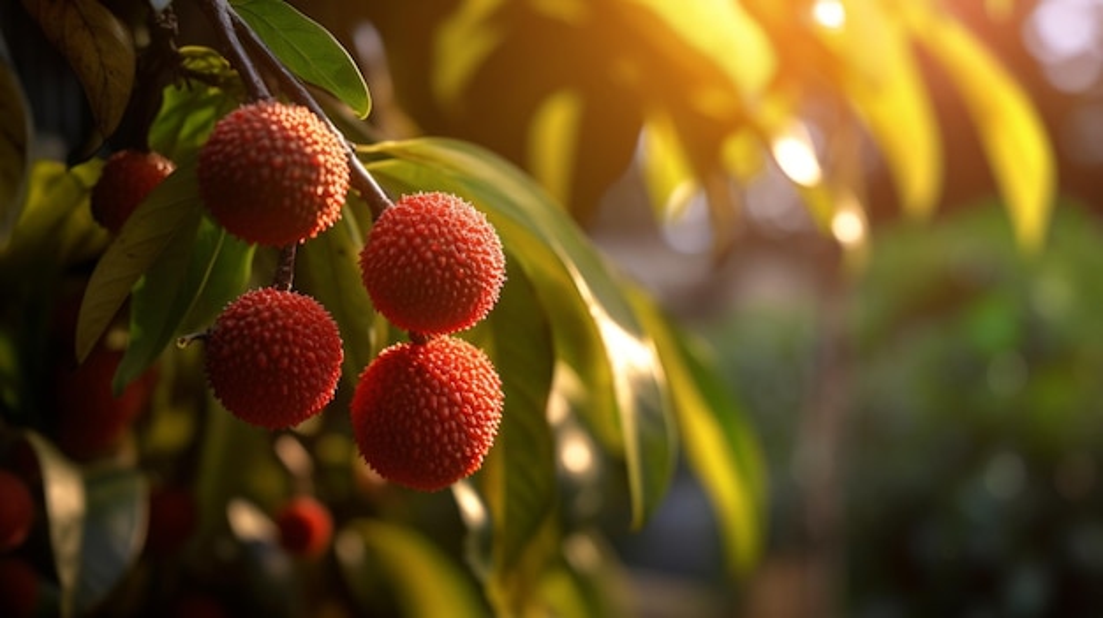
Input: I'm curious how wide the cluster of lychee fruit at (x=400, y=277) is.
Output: Approx. 6.6 cm.
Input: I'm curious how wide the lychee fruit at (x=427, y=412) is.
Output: Approx. 3.4 cm.
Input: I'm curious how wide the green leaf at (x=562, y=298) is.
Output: Approx. 3.4 cm.
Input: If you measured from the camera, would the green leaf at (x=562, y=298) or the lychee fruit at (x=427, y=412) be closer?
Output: The lychee fruit.
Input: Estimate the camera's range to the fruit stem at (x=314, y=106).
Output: Approx. 42.8 cm.
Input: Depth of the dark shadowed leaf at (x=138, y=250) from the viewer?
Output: Approx. 44.6 cm.
